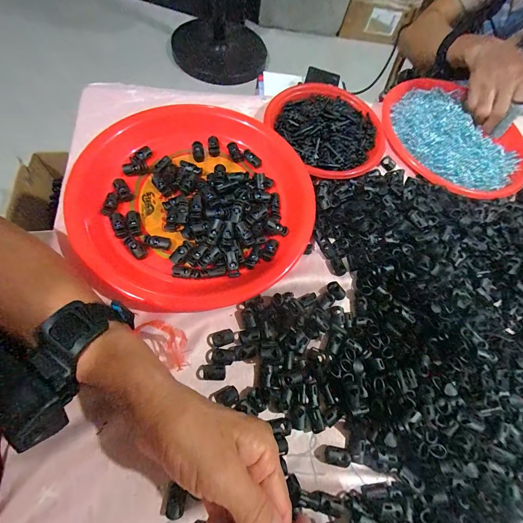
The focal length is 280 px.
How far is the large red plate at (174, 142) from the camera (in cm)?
31.3
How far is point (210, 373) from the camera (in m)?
0.251
